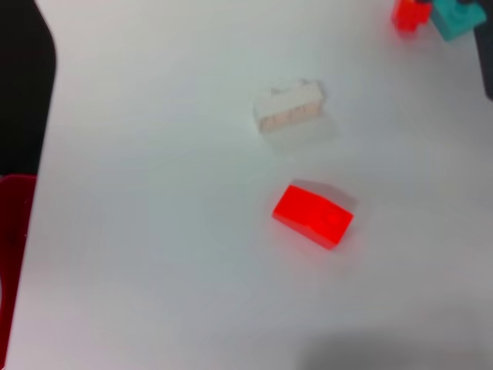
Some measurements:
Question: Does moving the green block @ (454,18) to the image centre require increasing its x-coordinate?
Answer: no

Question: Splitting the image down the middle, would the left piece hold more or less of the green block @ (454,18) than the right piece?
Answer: less

